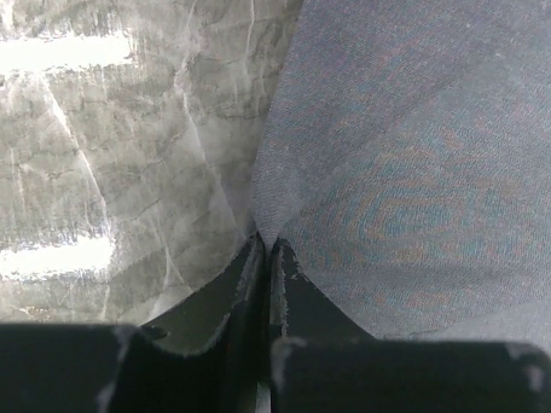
From the camera, how far is the spot at (91, 208) (centimetres)? -> 14.0 cm
Report the depth value at the spot at (527, 163). Measure in centimetres. -> 15.5 cm
Find the depth of the spot at (435, 256). Measure in centimetres. -> 15.9 cm
does the spot at (260, 190) sit further than 30 cm away from the lens
Write 1 for yes and 0 for no. -> 0
From this vantage point, how far off is the spot at (354, 92) (centimetres)? -> 14.1 cm
I want to know how far the spot at (360, 174) is from the camera. Measure in centimetres. -> 14.8 cm
